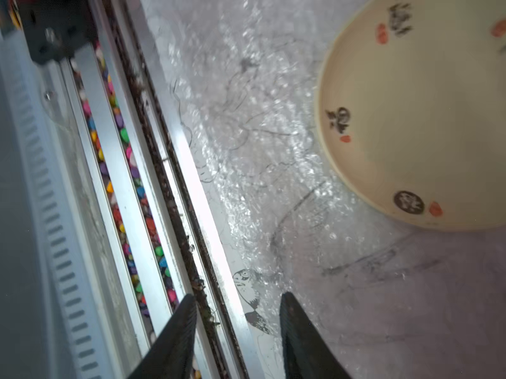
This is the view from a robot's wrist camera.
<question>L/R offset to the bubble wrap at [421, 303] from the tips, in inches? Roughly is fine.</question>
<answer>right: 5 inches</answer>
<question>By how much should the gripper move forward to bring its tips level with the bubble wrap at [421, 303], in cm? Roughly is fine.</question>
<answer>4 centimetres</answer>
